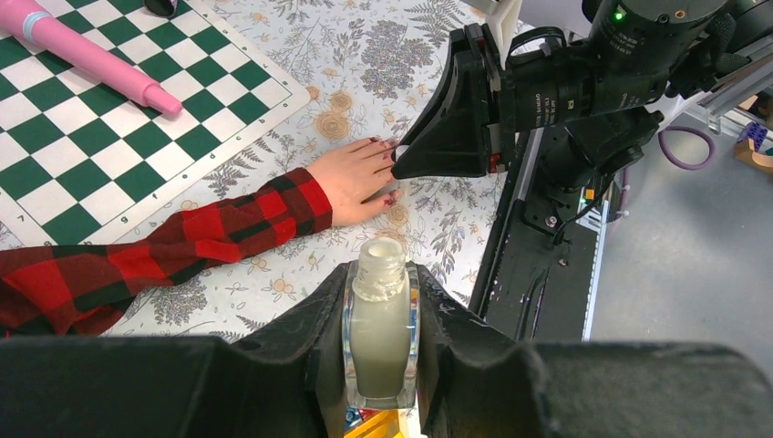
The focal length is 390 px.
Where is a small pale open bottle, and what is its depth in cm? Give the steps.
Location: (380, 337)
Endpoints: (381, 237), (381, 409)
Span in pixels = 409 − 237 = 172 px
Actual span ≈ 4.7 cm
Depth = focal length × actual span / span in pixels = 390 × 4.7 / 172 = 10.7 cm
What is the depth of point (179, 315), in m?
0.372
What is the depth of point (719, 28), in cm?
24.7
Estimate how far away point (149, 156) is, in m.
0.427
